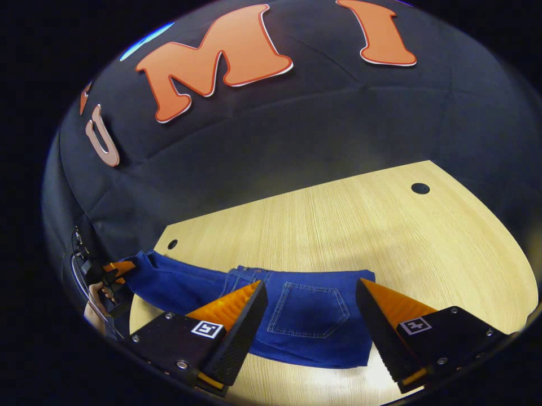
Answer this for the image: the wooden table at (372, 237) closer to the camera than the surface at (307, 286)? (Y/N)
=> N
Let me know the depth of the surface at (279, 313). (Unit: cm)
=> It's 24.5 cm away.
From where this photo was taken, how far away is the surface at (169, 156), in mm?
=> 499 mm from the camera.
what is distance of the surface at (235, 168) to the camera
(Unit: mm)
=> It's about 529 mm away.
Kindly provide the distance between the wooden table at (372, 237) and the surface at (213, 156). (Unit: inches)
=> I'd say 19.0 in.
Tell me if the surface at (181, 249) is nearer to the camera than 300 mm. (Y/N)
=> N
